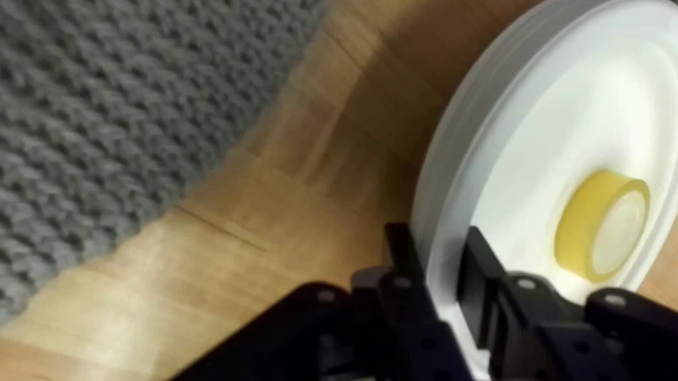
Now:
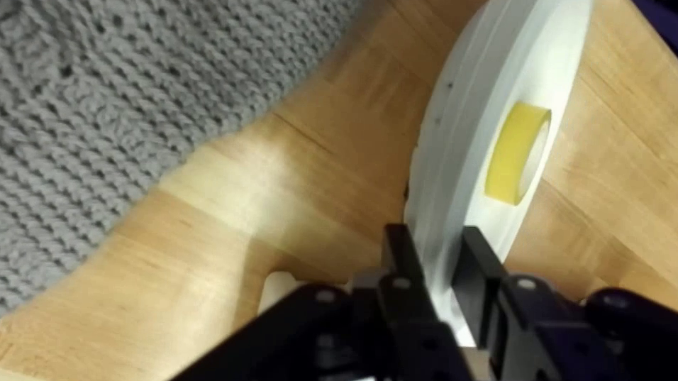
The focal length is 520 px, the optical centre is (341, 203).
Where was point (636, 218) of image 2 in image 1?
hidden
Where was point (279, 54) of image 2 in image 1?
[173, 131]
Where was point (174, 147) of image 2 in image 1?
out of view
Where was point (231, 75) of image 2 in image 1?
[96, 166]
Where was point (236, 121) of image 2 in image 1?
[107, 240]
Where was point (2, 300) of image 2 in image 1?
out of view
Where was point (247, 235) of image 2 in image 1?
[143, 376]
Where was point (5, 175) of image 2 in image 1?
out of view
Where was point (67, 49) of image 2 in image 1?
out of view
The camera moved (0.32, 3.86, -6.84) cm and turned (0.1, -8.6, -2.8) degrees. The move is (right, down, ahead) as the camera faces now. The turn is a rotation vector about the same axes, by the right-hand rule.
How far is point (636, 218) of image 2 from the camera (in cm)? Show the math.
In image 1: hidden, so can't triangulate
Depth by eye ≈ 32.9 cm
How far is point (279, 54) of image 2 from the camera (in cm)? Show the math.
In image 1: (173, 131)
Lens distortion: small
With the camera's turn undone = (173, 131) rotated by (-0.1, 8.6, 2.8) degrees = (259, 128)
Parallax in y = 128 − 54 = 74 px
Pixels from centre = 128 − 203 = -75 px
Depth = (focal length × move down − pixels from centre × move ahead) / parallax = (520 × 3.86 − (-75) × (-6.84)) / 74 = (2007.2 − 513) / 74 = 1494.2 / 74 = 20.2 cm
